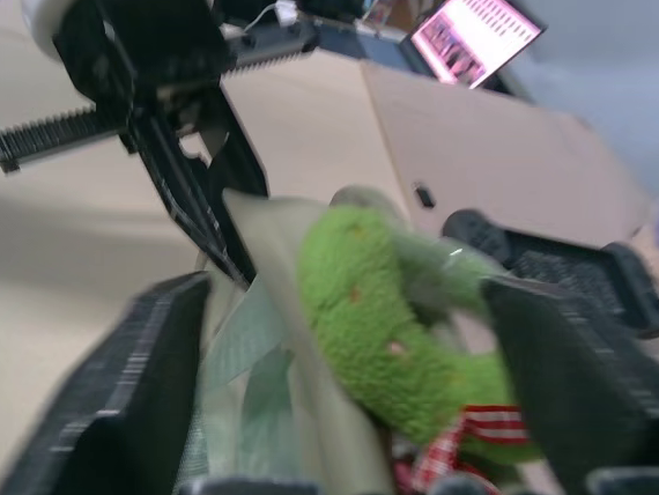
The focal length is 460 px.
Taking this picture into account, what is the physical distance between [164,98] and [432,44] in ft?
3.491

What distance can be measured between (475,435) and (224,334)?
85 mm

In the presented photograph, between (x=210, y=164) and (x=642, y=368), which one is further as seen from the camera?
(x=210, y=164)

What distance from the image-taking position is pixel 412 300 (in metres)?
0.106

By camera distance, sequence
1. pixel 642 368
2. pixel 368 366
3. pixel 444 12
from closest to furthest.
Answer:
pixel 642 368
pixel 368 366
pixel 444 12

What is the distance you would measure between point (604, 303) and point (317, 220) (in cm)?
37.5

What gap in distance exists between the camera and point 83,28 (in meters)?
0.140

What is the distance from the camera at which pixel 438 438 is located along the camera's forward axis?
8.7 cm

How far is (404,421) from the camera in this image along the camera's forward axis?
0.291 feet

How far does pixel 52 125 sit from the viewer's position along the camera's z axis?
149 millimetres

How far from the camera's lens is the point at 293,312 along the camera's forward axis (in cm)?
10.5

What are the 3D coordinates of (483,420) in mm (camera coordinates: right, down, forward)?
(30, 33, 90)

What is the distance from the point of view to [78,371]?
0.211 ft

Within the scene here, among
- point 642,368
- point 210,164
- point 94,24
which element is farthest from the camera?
point 210,164

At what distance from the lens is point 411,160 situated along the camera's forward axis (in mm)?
493

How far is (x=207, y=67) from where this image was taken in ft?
0.502

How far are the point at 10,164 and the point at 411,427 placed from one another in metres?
0.144

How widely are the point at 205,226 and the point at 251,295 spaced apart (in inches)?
1.17

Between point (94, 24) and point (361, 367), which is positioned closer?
point (361, 367)

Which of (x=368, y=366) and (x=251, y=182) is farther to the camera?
(x=251, y=182)

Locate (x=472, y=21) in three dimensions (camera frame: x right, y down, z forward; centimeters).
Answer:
(31.9, -50.5, 101.8)

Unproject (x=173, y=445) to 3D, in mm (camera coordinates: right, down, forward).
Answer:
(-25, 32, 74)

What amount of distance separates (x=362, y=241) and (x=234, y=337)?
6.6 cm
